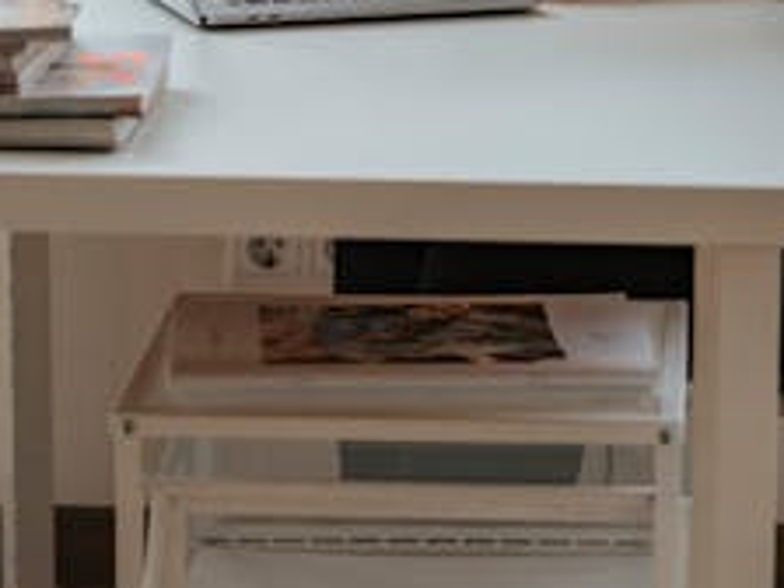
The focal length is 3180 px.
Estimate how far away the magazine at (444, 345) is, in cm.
199.8
